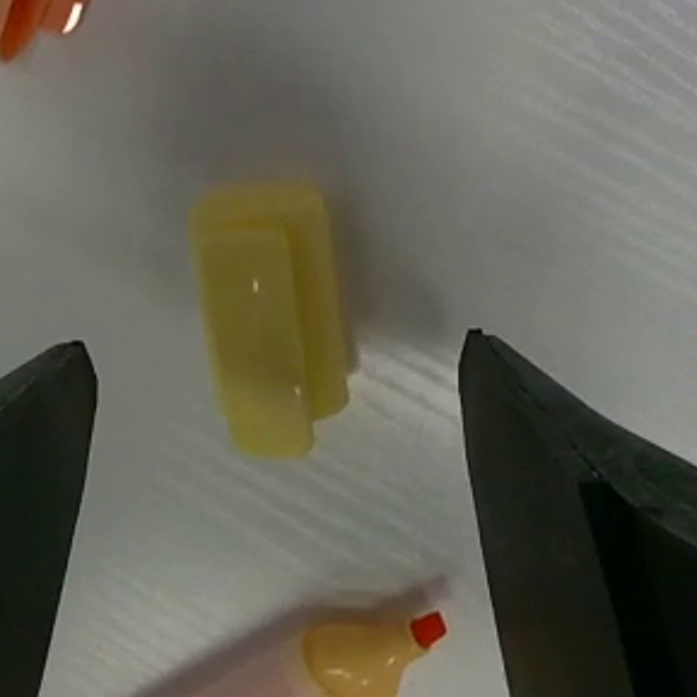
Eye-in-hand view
Determine whether the yellow eraser block is wider than 1 centimetre.
Answer:
Yes
How much distance separates the camera from the yellow eraser block? Use centimeters. Answer in a sentence.
Answer:
I'd say 15.1 centimetres.
Find the real distance, not the image one, between the yellow eraser block at (261, 283) and the counter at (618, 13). Use centimeters. Tell me briefly.
Answer:
6.8 centimetres
what depth is the counter at
Use centimeters. Tell me briefly.
Answer:
14.3 centimetres or so.
